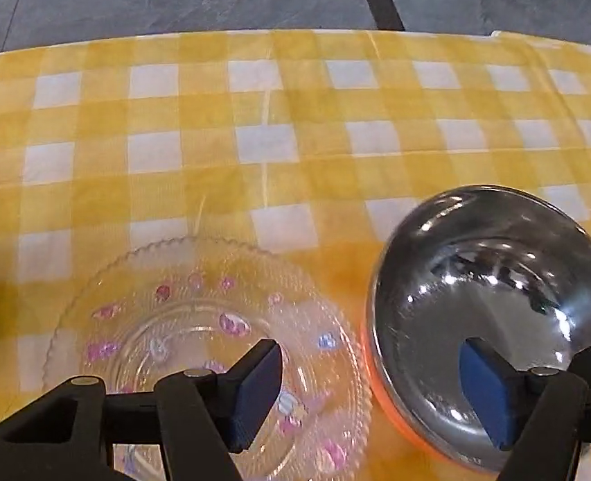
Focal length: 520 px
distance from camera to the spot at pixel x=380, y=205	292 millimetres
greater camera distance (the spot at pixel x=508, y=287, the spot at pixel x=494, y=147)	the spot at pixel x=494, y=147
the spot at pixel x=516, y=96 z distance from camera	356 millimetres
